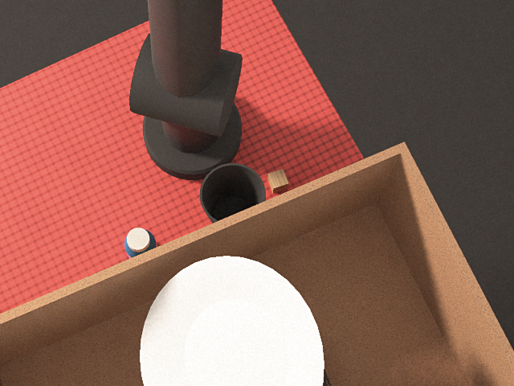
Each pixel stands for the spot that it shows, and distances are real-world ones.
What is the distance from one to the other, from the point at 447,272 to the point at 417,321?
6.60 inches

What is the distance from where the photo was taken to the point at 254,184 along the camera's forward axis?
1314 millimetres

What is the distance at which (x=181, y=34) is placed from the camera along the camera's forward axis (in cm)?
106.4

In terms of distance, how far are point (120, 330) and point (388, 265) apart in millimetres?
386

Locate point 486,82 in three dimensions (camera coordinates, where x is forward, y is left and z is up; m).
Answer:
(2.410, -0.576, 0.277)

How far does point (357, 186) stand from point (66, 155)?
44.1 centimetres

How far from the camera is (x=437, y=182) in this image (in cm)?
233.0

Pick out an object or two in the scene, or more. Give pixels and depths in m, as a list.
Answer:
- cube (278, 181): 1.371 m

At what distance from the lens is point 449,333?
4.245 ft

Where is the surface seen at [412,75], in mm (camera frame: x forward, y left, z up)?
(2412, -391, 296)

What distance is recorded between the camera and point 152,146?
137.0cm

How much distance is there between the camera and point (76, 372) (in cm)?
130.7

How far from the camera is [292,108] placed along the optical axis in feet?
4.690

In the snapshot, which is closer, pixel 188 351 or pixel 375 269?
pixel 188 351

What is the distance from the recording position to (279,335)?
3.636 feet

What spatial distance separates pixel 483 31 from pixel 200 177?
131.6 centimetres

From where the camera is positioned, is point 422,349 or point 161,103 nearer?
point 161,103

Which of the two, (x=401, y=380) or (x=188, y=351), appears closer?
(x=188, y=351)
